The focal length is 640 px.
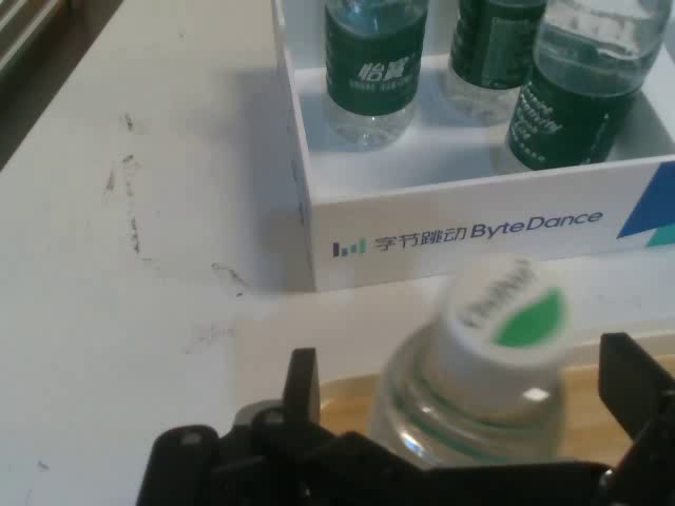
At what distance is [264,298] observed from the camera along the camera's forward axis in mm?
363

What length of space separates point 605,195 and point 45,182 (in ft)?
1.102

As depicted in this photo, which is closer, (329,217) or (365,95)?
(329,217)

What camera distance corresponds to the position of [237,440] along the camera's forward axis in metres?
0.126

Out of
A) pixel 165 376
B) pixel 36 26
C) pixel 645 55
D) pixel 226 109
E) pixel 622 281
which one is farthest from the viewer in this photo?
pixel 36 26

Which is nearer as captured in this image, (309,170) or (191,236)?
(309,170)

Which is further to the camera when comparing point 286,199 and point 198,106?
point 198,106

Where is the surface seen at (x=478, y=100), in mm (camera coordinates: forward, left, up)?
(427, -93, 101)

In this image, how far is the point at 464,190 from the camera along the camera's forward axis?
313mm

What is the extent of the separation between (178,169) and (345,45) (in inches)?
5.42

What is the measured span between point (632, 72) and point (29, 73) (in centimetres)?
58.0

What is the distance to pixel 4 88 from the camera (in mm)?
609

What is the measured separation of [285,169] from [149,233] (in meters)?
0.097

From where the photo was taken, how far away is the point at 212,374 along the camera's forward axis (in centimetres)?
33.6

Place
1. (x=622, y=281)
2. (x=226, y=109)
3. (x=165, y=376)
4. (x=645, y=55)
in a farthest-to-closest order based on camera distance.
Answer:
(x=226, y=109) → (x=622, y=281) → (x=165, y=376) → (x=645, y=55)

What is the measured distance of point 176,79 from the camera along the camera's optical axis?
0.471 meters

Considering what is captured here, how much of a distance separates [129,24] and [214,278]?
25.6 cm

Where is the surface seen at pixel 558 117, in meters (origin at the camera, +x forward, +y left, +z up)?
(0.340, -0.116, 0.072)

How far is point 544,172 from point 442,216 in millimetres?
54

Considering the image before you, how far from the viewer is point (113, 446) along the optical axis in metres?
0.314

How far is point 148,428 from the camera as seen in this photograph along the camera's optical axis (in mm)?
319

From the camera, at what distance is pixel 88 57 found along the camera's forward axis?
48.4cm

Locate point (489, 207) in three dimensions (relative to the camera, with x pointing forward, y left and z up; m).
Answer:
(0.329, -0.078, 0.023)
